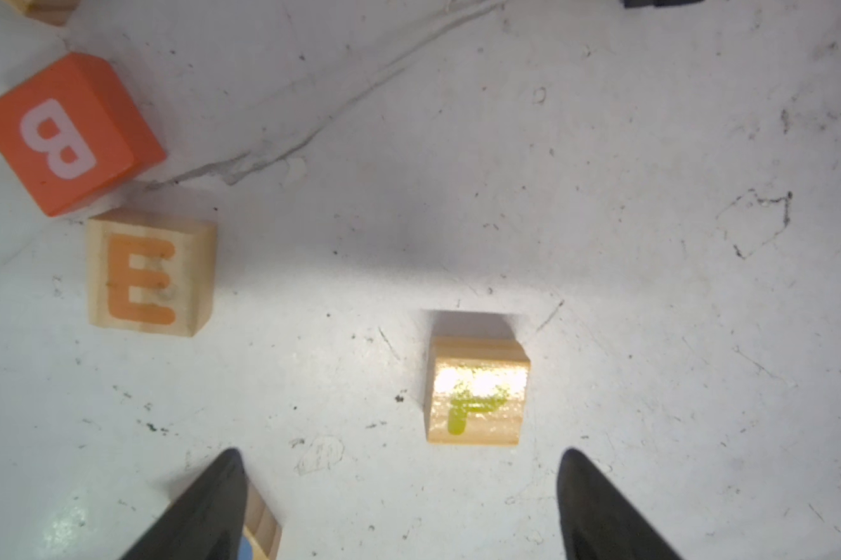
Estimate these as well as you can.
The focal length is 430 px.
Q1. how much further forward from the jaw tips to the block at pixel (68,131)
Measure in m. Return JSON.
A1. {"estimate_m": 0.046}

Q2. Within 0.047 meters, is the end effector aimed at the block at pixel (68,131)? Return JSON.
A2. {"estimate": false}

